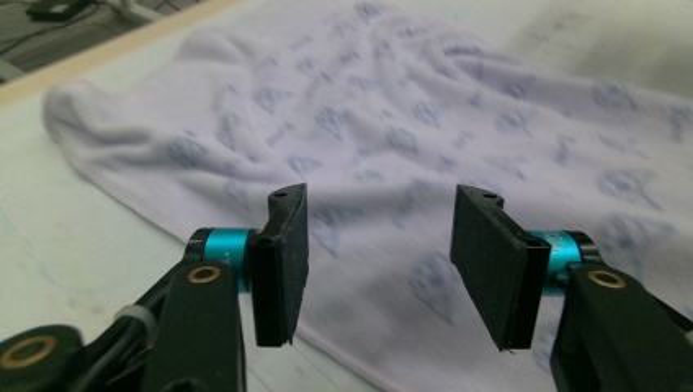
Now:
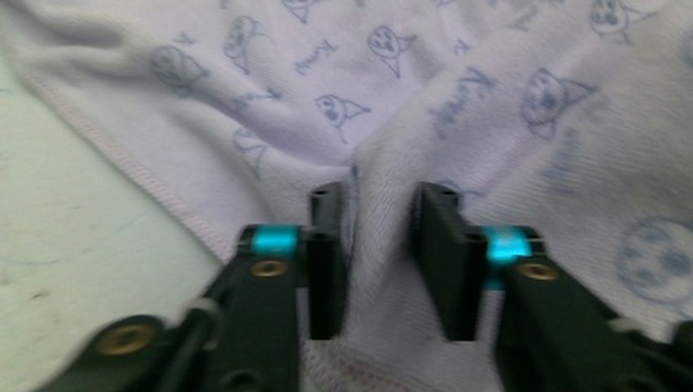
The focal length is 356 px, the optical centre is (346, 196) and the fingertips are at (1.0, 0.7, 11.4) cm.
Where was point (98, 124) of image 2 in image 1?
[134, 195]
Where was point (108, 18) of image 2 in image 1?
[139, 125]
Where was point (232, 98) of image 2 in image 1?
[225, 163]
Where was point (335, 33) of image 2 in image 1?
[294, 117]
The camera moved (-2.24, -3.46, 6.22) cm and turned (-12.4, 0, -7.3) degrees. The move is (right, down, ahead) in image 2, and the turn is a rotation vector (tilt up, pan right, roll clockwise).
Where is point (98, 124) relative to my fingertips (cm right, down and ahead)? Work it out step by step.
Same point in image 1: (134, 195)
Lens distortion: small
Without the rotation = (134, 195) rotated by (12.4, 0, 7.3) degrees = (134, 89)
Parallax in x = 134 - 98 = 36 px
Pixels from centre = 134 - 346 = -212 px
Depth = (focal length · move right - pixels from centre · move ahead) / parallax = (356 · (-2.24) - (-212) · 6.22) / 36 = (-797.44 - (-1318.64)) / 36 = 521.2 / 36 = 14.5 cm
Right of the camera = (x - centre x) · depth / focal length = (98 - 346) · 14.5 / 356 = -10.1 cm
Down from the camera = (y - centre y) · depth / focal length = (124 - 196) · 14.5 / 356 = -2.9 cm
From the fingertips = (right, down, depth) - fingertips = (-10.1, -2.9, 14.5) - (1.0, 0.7, 11.4) = (-11.1, -3.6, 3.1) cm
Would closing now pinch that exact spot? no
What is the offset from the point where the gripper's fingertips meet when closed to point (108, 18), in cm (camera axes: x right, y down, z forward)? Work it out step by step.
Same point in image 1: (139, 125)
Lens distortion: small
Without the rotation = (139, 125) rotated by (12.4, 0, 7.3) degrees = (139, 11)
Parallax in x = 139 - 108 = 31 px
Pixels from centre = 139 - 346 = -207 px
Depth = (focal length · move right - pixels from centre · move ahead) / parallax = (356 · (-2.24) - (-207) · 6.22) / 31 = (-797.44 - (-1287.54)) / 31 = 490.1 / 31 = 15.8 cm
Right of the camera ≈ -10.7 cm
Down from the camera ≈ -7.9 cm
From the fingertips = (right, down, depth) - fingertips = (-10.7, -7.9, 15.8) - (1.0, 0.7, 11.4) = (-11.7, -8.6, 4.4) cm
Would closing now pinch that exact spot? no
